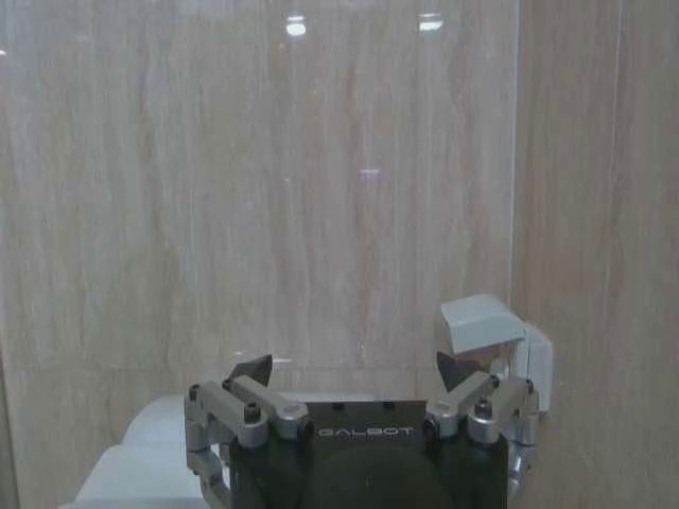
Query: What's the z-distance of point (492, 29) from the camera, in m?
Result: Approximately 0.627 metres.
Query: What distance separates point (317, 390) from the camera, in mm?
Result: Close to 693 millimetres.
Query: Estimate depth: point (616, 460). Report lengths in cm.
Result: 39.2 centimetres from the camera.
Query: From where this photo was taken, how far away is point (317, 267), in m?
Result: 0.672 metres.
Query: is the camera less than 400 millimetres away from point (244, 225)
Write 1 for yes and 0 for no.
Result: 0
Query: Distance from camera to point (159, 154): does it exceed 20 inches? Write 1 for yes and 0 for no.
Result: 1
